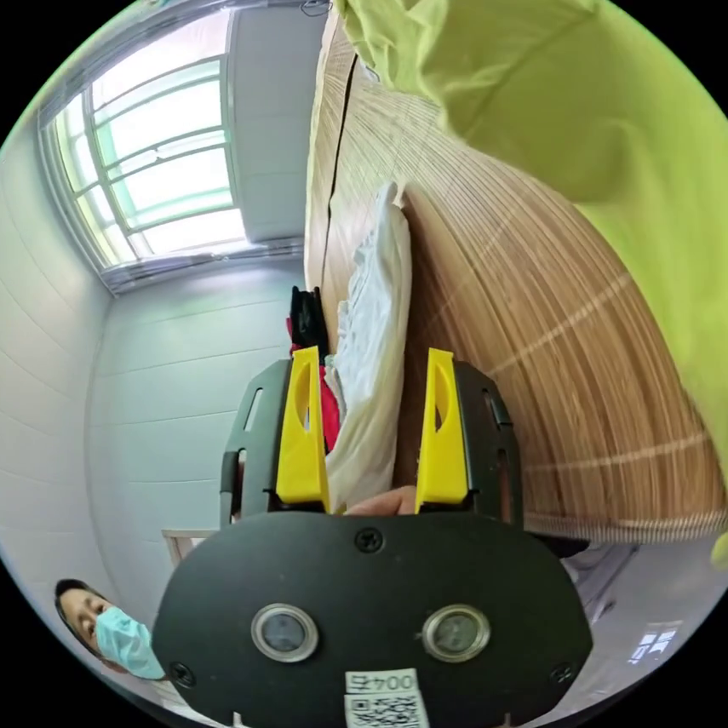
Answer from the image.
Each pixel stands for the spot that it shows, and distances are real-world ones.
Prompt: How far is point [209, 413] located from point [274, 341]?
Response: About 4 feet.

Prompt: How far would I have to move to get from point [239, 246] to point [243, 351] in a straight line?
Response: About 5 feet.

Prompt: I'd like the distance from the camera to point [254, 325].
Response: About 9 feet.

